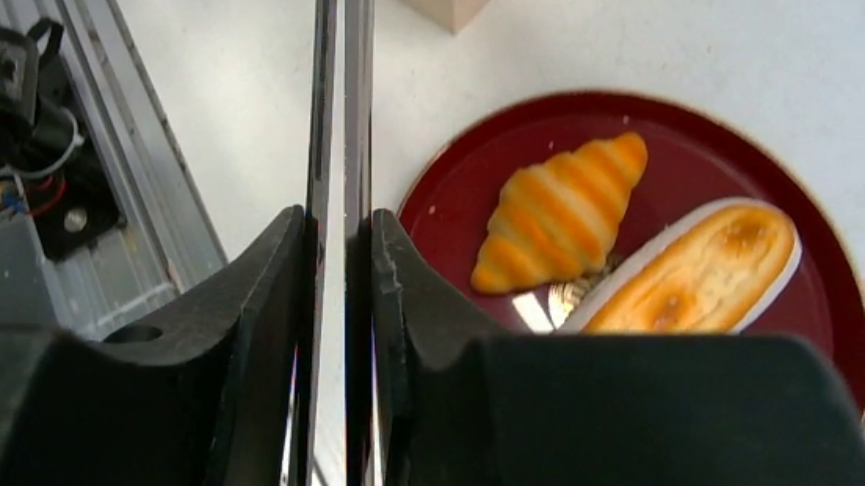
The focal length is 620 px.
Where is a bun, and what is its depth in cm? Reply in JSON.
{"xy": [560, 210], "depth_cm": 39.8}
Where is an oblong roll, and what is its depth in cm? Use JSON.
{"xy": [716, 268], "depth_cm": 37.1}
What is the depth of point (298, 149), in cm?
50.0
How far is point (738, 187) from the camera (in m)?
0.43
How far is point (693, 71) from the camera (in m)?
0.47
